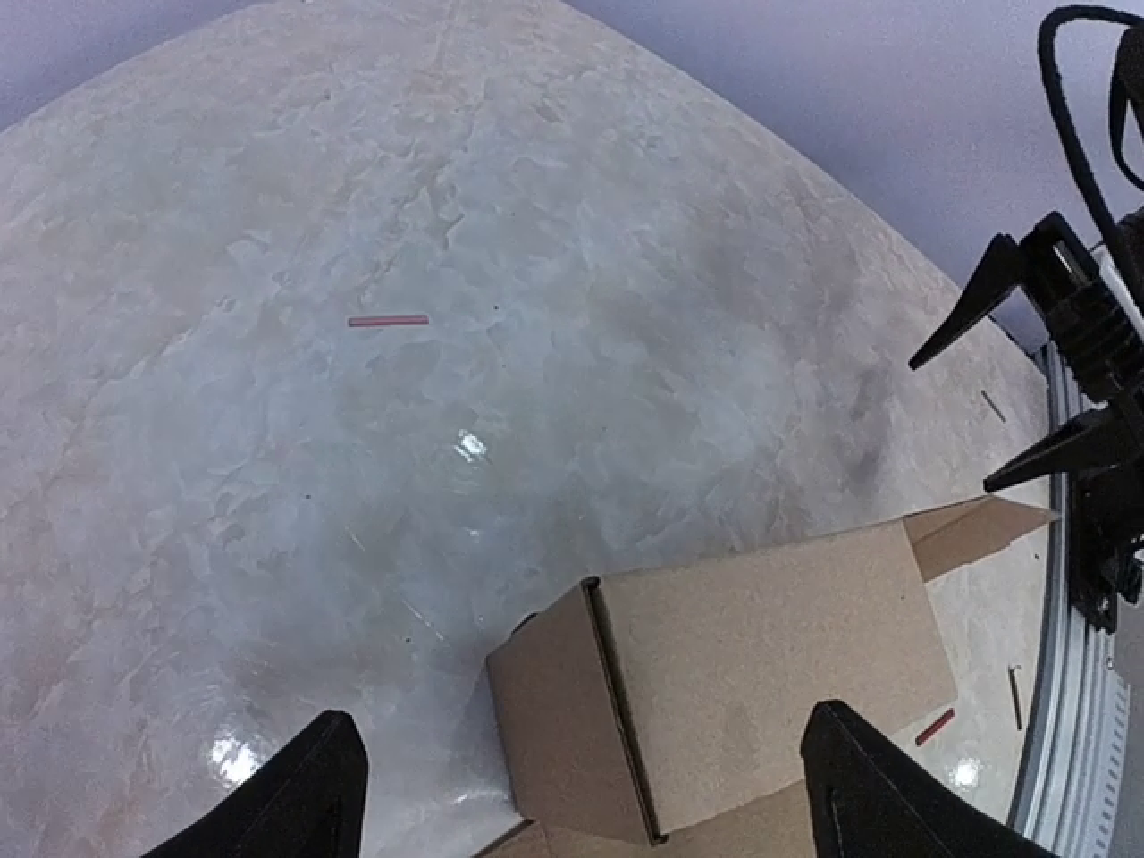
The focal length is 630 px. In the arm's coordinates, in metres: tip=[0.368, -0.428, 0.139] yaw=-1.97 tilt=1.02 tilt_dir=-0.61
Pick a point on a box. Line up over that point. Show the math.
Box: at (656, 696)
Where the gripper would land: (463, 753)
Error right in the picture ~ 0.025 m
Error up in the picture ~ 0.010 m
Picture right, in the arm's axes = (cos(yaw), sin(yaw)) = (cos(-1.97), sin(-1.97)) = (-0.389, -0.921)
Picture up, in the arm's axes = (-sin(yaw), cos(yaw)) = (0.921, -0.389)
Move = error right * picture right + error up * picture up = 0.025 * (-0.389, -0.921) + 0.010 * (0.921, -0.389) = (-0.001, -0.027) m
New position = tip + move = (0.368, -0.428) + (-0.001, -0.027) = (0.367, -0.455) m
Distance to move = sqrt((-0.001)**2 + (-0.027)**2) = 0.027 m
Already lined up (within 0.02 m)? 0.027 >= 0.02, so no
